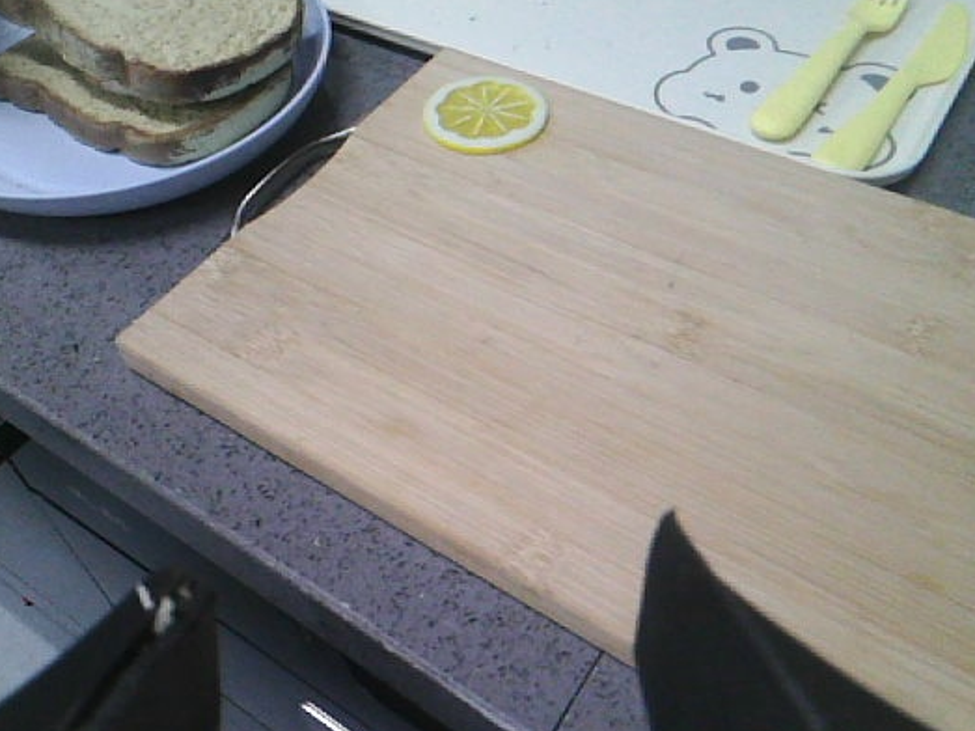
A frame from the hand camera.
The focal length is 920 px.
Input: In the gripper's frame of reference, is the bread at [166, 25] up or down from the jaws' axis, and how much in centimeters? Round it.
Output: Up 7 cm
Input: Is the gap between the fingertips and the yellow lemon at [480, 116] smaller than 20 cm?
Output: Nope
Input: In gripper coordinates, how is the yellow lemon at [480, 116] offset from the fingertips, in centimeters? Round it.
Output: Right 3 cm, then up 3 cm, then forward 35 cm
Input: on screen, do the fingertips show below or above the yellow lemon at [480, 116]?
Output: Below
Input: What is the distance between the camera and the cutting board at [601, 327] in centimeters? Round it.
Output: Around 35 cm
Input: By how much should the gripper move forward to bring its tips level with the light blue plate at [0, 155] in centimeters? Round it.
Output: Around 37 cm
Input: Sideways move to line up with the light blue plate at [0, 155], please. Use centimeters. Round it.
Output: Left 21 cm
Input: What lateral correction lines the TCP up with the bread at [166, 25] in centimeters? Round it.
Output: Left 12 cm
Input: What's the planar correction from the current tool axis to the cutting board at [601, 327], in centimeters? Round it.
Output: Right 7 cm, then down 4 cm
